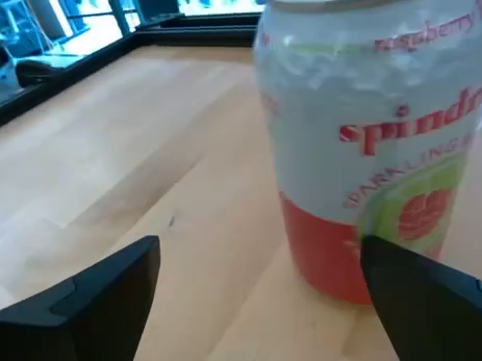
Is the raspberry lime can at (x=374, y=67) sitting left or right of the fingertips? right
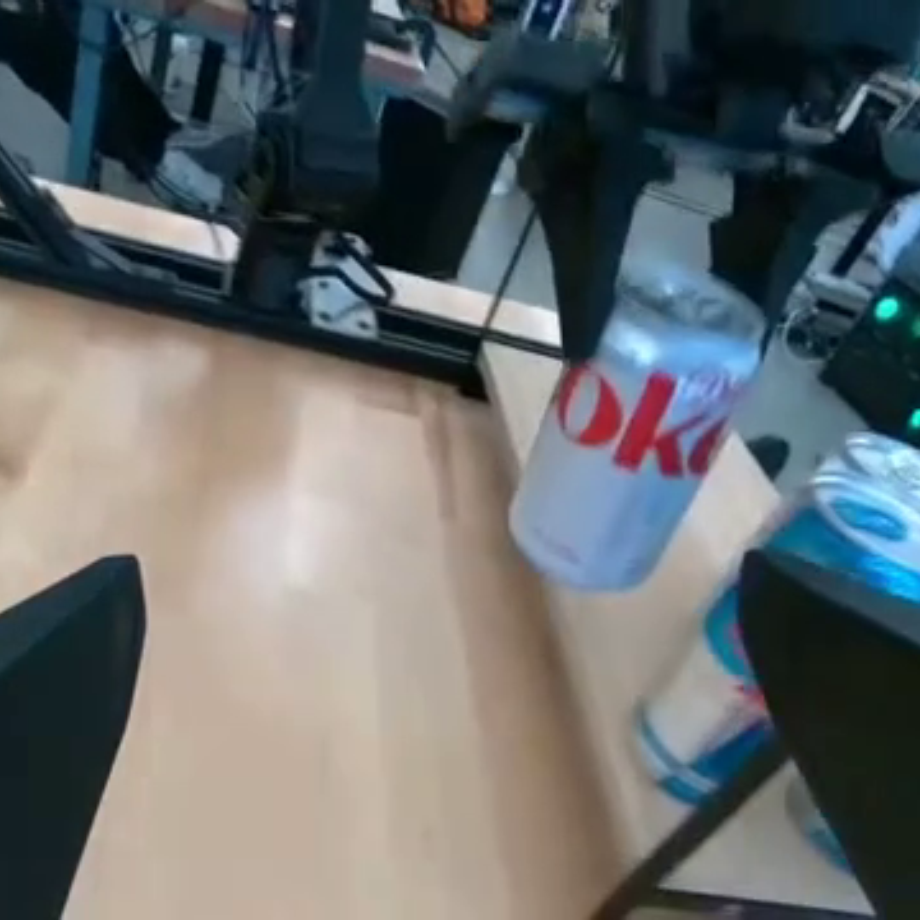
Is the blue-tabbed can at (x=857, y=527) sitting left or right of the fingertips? right
